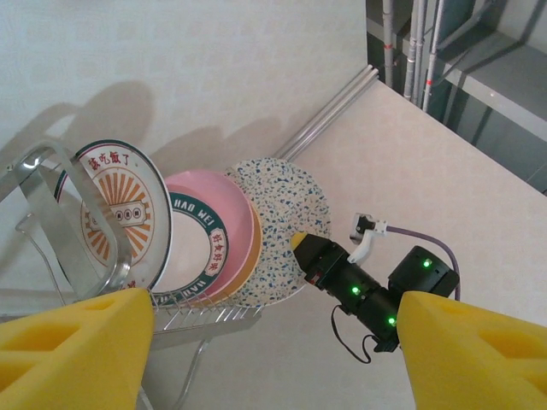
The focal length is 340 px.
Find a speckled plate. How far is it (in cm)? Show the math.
Pixel: (289, 201)
Endpoints: (275, 159), (286, 298)
Apparent size = sqrt((286 - 275)^2 + (298 - 159)^2) = 139 px
Actual size: about 23.5 cm
Depth = focal length * actual size / apparent size = 340 * 23.5 / 139 = 57.5 cm
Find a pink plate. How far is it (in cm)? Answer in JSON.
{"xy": [211, 187], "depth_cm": 50.6}
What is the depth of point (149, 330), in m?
0.096
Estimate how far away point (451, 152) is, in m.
0.747
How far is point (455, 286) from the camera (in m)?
0.410
